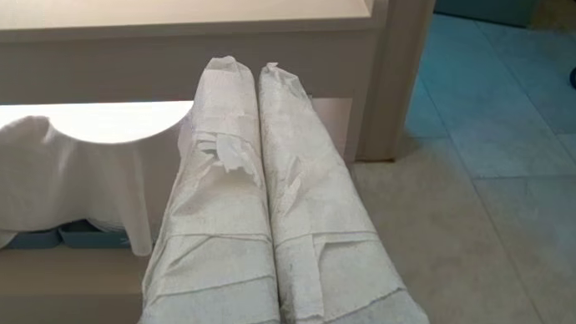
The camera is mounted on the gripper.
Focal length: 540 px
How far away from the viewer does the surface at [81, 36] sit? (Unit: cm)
49.9 cm or so.
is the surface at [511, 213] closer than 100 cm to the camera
no
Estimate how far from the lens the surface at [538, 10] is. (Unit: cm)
Approximately 217.4 cm.
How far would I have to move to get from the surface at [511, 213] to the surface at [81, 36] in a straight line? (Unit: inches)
Close to 52.0 in.
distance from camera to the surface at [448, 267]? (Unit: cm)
I'd say 141.4 cm.
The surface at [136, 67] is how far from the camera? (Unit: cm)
Around 53.2 cm.
